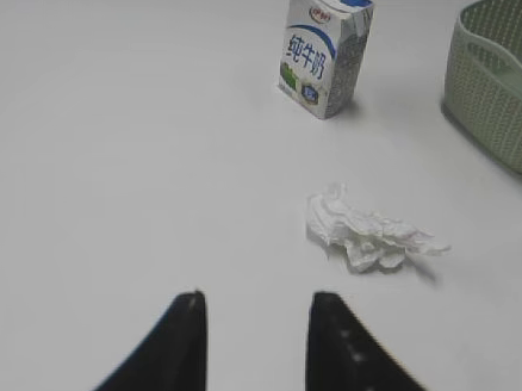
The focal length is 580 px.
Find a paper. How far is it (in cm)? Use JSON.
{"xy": [376, 240], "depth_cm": 39.4}
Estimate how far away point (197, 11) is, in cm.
63.3
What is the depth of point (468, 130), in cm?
50.2
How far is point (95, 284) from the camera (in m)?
0.387
